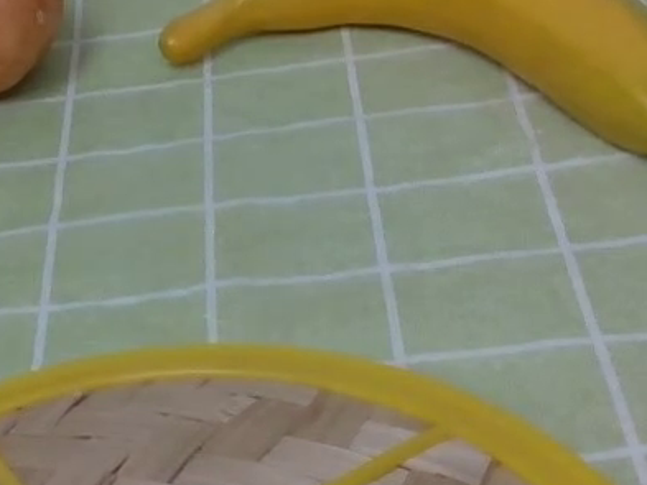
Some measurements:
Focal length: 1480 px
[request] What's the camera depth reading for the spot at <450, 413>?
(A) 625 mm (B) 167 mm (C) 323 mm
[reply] C
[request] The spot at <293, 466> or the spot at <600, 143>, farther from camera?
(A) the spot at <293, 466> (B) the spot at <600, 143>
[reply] B
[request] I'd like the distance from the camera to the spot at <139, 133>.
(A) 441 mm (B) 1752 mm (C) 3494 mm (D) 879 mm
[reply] A
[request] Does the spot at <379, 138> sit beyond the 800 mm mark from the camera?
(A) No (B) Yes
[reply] A
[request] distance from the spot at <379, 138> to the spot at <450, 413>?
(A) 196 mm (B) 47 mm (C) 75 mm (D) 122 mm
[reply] D
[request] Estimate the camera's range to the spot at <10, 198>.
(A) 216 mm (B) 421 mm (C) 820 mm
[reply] B
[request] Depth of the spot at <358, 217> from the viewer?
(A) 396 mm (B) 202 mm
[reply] A
